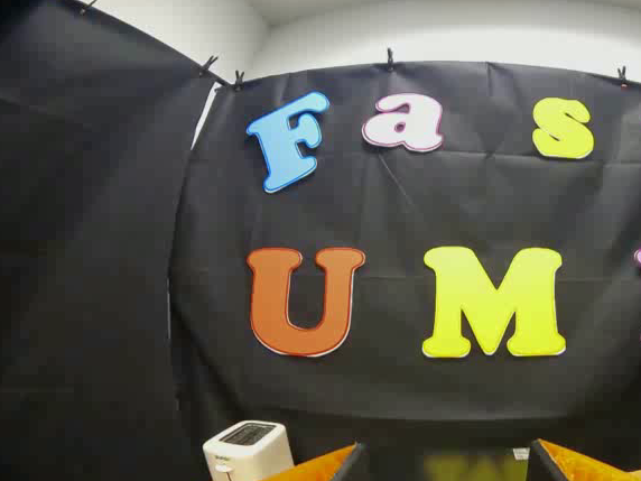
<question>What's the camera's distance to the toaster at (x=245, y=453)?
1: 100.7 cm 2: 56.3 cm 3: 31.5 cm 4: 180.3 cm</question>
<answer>2</answer>
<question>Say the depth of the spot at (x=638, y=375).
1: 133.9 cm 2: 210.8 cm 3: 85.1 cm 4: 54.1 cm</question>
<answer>4</answer>
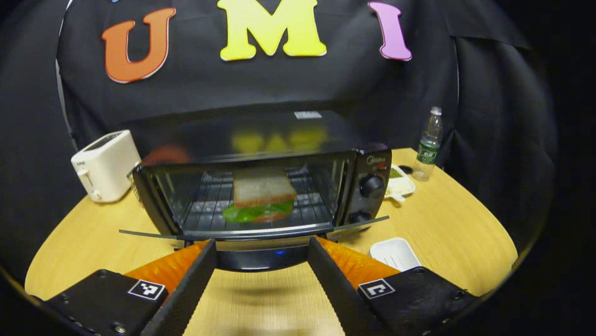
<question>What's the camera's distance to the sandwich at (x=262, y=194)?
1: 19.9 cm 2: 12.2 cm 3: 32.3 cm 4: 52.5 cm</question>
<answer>3</answer>
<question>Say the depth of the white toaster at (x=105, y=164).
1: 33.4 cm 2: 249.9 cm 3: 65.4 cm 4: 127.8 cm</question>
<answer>1</answer>
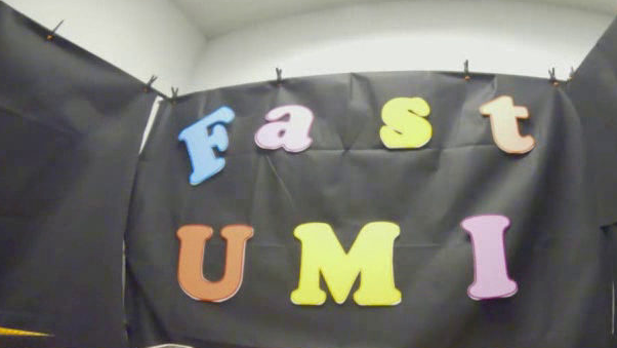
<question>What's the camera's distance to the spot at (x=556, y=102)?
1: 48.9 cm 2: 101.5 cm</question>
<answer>2</answer>
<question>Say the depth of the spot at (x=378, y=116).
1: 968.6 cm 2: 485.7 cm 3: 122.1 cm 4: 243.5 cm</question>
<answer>3</answer>
